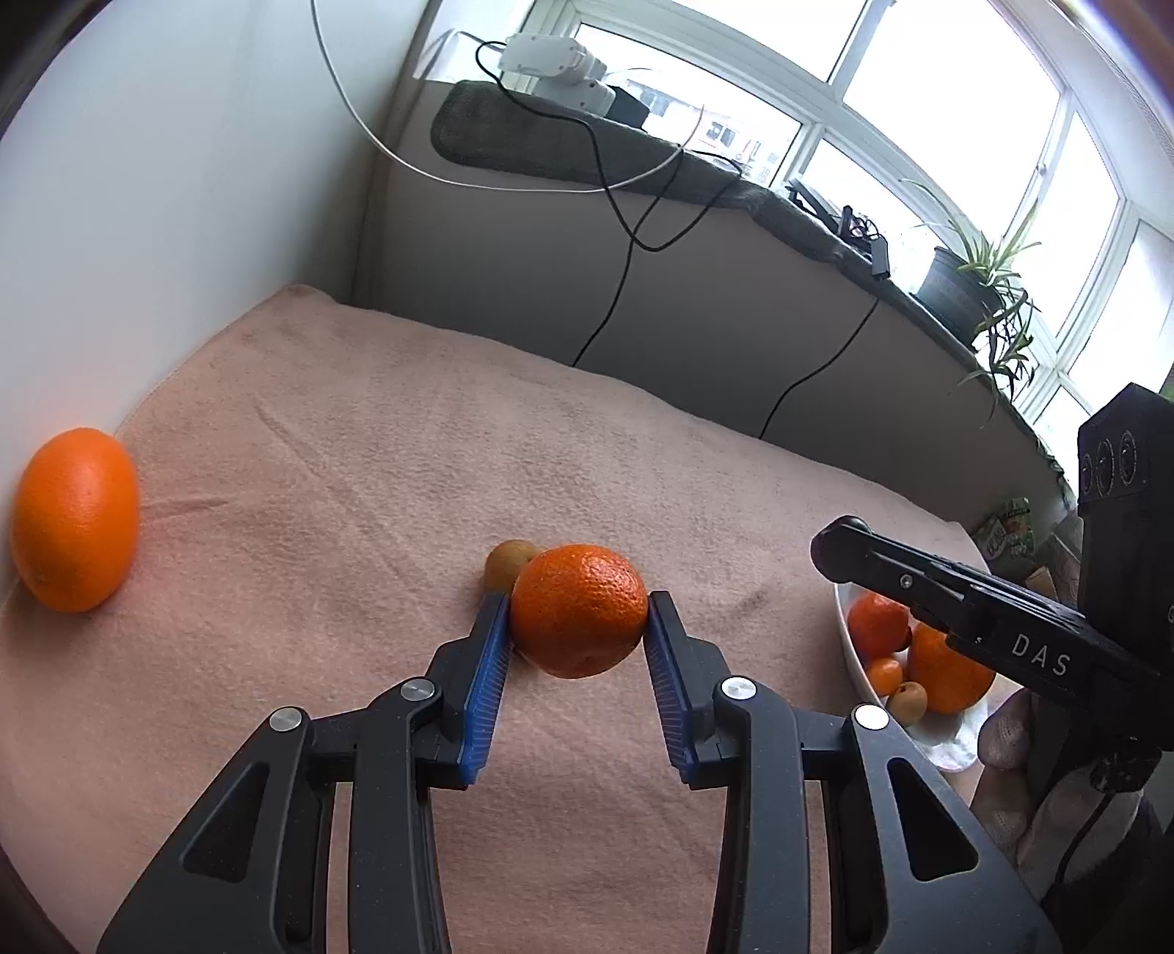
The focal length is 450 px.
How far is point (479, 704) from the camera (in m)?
0.078
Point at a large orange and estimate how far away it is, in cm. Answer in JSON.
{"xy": [580, 601], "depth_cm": 10.2}
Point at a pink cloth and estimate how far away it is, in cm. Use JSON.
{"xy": [336, 465], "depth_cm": 19.2}
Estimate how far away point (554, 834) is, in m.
0.118
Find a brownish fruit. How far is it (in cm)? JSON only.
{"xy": [507, 558], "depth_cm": 17.3}
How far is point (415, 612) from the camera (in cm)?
16.1
